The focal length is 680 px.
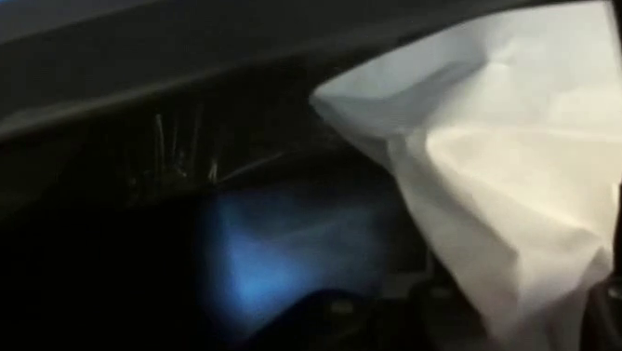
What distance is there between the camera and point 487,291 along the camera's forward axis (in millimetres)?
126

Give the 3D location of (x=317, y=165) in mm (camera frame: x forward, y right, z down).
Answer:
(525, 5, -8)

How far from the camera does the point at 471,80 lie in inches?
4.96

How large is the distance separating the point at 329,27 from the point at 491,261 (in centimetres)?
5.2

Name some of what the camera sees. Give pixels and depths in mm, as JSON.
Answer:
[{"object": "crumpled white paper", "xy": [530, 137], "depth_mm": 124}]

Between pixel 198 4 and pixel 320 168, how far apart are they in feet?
1.325

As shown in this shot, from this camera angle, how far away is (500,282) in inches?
4.90

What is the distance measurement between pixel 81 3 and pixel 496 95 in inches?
3.04

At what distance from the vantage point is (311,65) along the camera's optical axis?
0.125 metres

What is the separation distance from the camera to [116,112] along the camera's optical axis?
0.417ft

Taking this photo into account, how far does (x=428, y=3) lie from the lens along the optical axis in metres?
0.120

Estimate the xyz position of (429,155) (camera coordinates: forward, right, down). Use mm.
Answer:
(123, 22, -4)

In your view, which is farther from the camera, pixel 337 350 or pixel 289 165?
pixel 289 165

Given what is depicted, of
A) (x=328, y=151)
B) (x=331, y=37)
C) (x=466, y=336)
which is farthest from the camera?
(x=328, y=151)

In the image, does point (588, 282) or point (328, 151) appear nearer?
point (588, 282)

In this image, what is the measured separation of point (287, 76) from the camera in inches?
4.99

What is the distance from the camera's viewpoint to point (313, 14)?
122 mm
